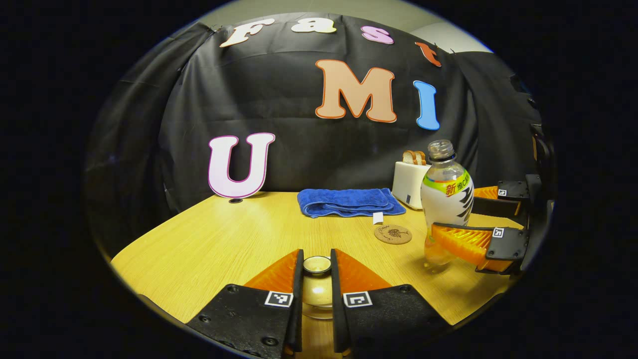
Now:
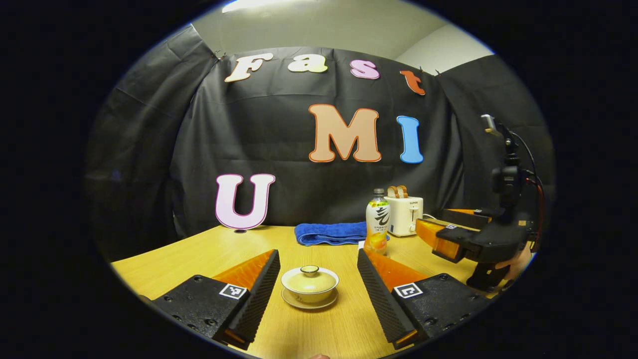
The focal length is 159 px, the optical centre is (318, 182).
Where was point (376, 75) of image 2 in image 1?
[389, 40]
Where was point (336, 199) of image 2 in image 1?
[345, 162]
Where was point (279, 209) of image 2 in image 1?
[279, 172]
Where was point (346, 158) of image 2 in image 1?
[358, 116]
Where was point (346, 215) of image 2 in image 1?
[356, 179]
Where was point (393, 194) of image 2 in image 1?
[410, 159]
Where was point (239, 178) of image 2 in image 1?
[234, 140]
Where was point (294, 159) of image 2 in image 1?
[298, 115]
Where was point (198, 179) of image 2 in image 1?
[188, 146]
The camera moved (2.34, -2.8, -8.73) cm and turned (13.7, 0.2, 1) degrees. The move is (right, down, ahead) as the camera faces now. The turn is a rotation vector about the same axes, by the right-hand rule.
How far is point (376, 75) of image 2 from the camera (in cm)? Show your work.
In image 1: (389, 40)
Lens distortion: too large to triangulate
Depth: about 80.2 cm
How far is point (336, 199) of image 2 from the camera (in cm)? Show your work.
In image 1: (345, 162)
Lens distortion: small
With the camera's turn undone = (345, 162) rotated by (-13.7, -0.2, -1) degrees = (344, 200)
Disparity in x = 344 - 336 = 8 px, too small to triangulate
Depth: about 72.7 cm
